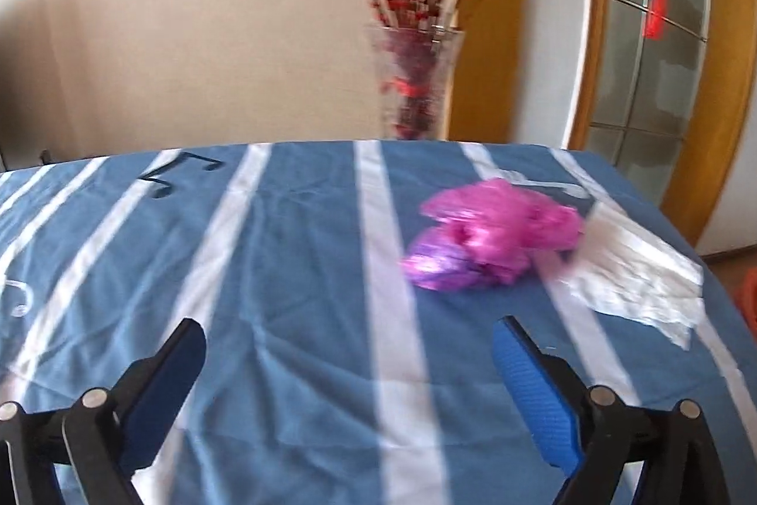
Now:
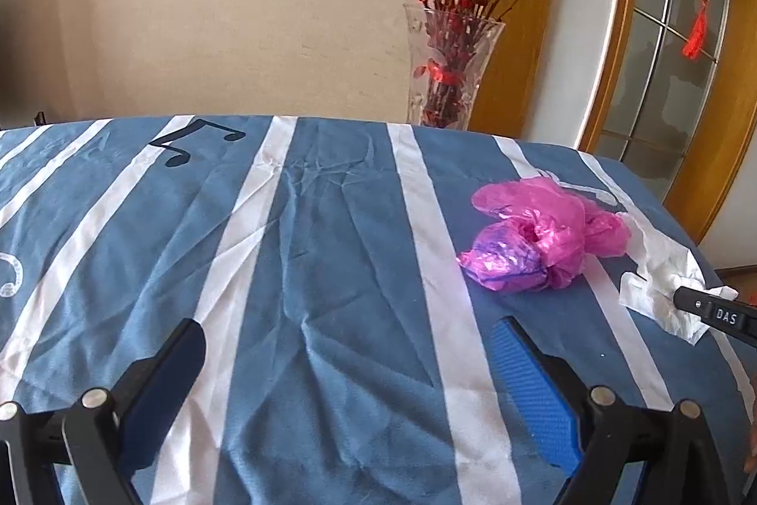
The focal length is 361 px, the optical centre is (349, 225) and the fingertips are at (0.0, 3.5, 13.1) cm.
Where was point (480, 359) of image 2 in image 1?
[416, 353]
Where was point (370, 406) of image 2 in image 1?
[307, 395]
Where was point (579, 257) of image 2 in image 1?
[516, 253]
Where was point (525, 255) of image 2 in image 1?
[454, 255]
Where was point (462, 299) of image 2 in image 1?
[403, 299]
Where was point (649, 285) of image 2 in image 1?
[615, 275]
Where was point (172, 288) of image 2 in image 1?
[153, 302]
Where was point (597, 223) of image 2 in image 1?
[544, 218]
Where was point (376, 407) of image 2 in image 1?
[312, 396]
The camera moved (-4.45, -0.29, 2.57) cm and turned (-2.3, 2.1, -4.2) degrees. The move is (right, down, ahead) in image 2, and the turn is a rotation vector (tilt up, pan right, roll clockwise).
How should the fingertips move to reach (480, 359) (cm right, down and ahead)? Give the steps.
Same point in image 1: (416, 353)
Lens distortion: too large to triangulate
Depth ≈ 17.4 cm
Right of the camera ≈ 7.0 cm
Down from the camera ≈ 7.1 cm
From the fingertips = (right, down, depth) - fingertips = (7.0, 7.1, 17.4) - (0.0, 3.5, 13.1) = (7.0, 3.6, 4.3) cm
Is that point where the fingertips would close? no
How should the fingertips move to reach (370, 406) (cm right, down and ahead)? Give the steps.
Same point in image 1: (307, 395)
Lens distortion: too large to triangulate
Depth ≈ 15.2 cm
Right of the camera ≈ 1.0 cm
Down from the camera ≈ 8.4 cm
From the fingertips = (right, down, depth) - fingertips = (1.0, 8.4, 15.2) - (0.0, 3.5, 13.1) = (1.0, 4.9, 2.1) cm
Is that point where the fingertips would close? no
